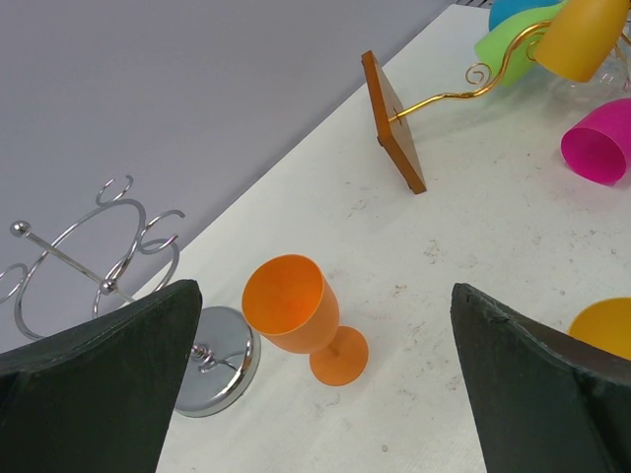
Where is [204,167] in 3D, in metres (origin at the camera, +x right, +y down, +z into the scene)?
(-0.177, -0.111, 0.698)

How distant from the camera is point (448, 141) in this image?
65.8cm

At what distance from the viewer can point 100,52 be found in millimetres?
529

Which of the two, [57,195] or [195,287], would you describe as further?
[57,195]

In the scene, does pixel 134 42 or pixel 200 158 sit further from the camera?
pixel 200 158

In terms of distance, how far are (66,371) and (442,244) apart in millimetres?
521

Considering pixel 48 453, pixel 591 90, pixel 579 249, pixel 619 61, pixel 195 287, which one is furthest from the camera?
pixel 591 90

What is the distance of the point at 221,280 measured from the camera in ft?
2.162

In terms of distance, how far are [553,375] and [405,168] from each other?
1.719 feet

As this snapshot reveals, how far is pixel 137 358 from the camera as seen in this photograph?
10.6 cm

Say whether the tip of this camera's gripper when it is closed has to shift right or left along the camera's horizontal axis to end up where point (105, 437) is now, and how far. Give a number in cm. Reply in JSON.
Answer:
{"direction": "left", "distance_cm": 4.8}

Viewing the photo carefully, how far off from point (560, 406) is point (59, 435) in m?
0.089

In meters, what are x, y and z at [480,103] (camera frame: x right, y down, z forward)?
(0.270, -0.216, 0.681)

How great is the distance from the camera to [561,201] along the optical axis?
52.6 centimetres

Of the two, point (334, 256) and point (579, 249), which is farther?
point (334, 256)

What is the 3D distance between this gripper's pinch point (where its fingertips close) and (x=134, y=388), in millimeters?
67

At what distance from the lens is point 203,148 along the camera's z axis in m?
0.681

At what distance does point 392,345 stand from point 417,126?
0.381 metres

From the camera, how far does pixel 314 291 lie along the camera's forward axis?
17.26 inches

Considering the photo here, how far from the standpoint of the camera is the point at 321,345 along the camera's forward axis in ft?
1.364

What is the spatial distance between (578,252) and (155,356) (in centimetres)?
50.6

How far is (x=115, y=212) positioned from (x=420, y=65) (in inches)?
23.16

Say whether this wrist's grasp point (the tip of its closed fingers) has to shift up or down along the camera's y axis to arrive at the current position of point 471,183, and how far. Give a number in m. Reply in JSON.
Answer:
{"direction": "up", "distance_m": 0.094}

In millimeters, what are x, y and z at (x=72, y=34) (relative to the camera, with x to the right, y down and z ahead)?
(-279, -232, 504)

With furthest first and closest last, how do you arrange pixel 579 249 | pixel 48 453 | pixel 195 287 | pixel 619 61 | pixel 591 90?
pixel 591 90, pixel 619 61, pixel 579 249, pixel 195 287, pixel 48 453

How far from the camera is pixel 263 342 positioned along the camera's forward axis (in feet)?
1.863

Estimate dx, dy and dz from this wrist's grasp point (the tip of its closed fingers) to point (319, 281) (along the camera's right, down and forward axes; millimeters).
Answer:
(2, 24, 262)
